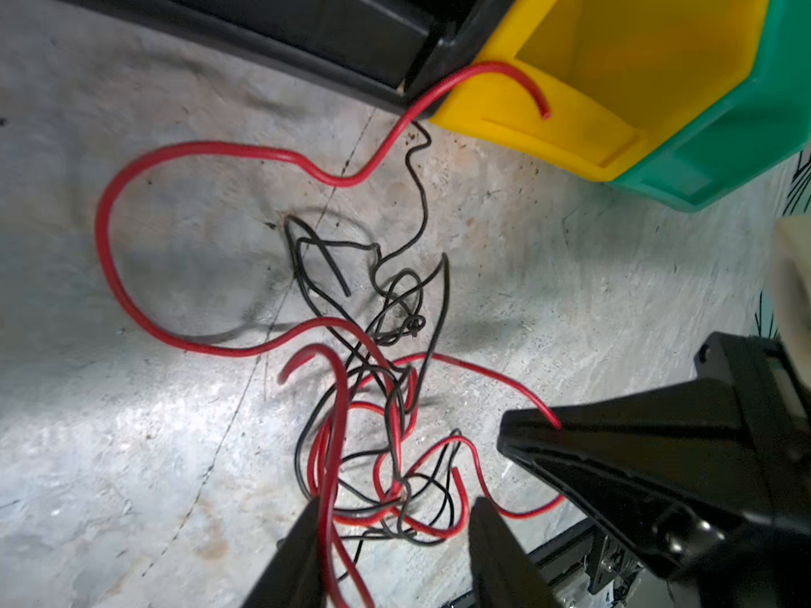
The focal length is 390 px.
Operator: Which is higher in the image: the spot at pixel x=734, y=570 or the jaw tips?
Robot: the jaw tips
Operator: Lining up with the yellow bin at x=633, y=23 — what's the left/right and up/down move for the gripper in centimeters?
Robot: 11.3 centimetres to the right / 11.3 centimetres up
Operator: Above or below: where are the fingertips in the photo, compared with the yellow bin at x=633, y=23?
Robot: below
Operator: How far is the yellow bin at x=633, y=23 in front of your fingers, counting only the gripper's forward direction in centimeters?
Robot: 15.2 centimetres
